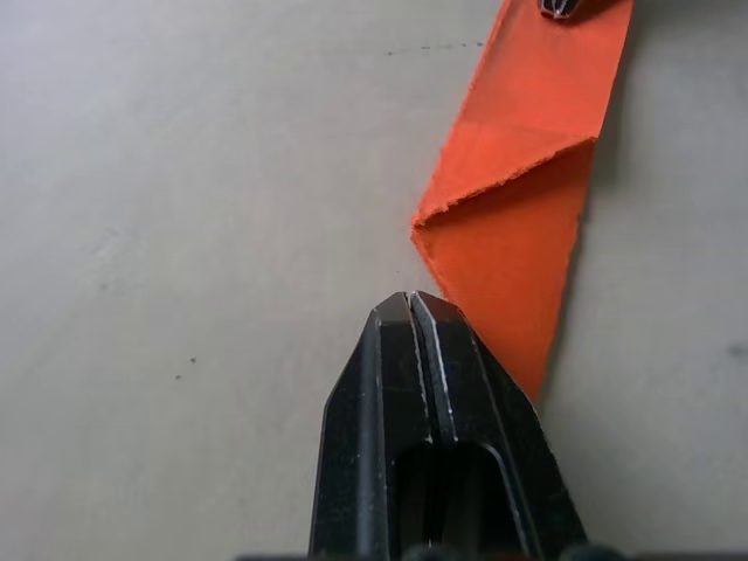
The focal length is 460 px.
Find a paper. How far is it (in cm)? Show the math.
Pixel: (503, 203)
Edge pixels: (437, 165), (584, 200)
Span in pixels = √((584 - 437)² + (200 - 165)²) = 151 px
Real span ≈ 3.8 cm
Distance = focal length × real span / span in pixels = 460 × 3.8 / 151 = 11.6 cm
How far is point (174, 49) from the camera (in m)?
0.157
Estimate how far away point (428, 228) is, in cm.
11.4
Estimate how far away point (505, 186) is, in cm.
11.5
